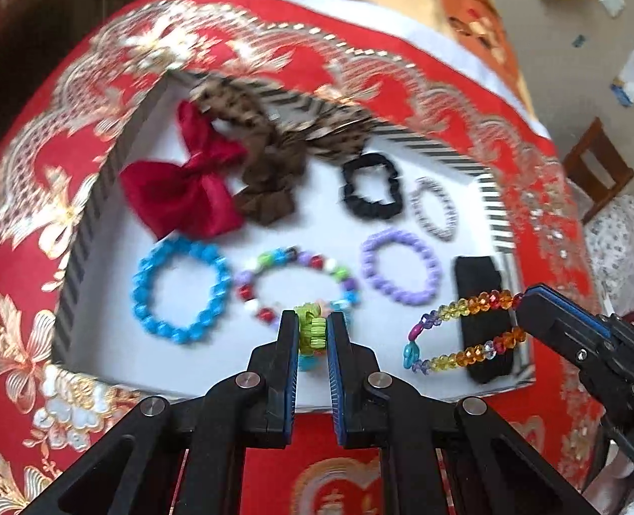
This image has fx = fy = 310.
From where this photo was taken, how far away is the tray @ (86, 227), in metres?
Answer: 0.135 metres
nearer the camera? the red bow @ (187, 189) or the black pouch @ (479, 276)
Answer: the red bow
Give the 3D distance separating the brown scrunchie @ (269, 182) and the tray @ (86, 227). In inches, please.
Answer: 4.7 inches
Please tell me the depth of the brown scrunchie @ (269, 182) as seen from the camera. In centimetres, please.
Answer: 19.7 centimetres
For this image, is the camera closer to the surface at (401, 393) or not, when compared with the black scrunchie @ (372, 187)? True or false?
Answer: true
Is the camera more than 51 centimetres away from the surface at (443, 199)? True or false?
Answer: false
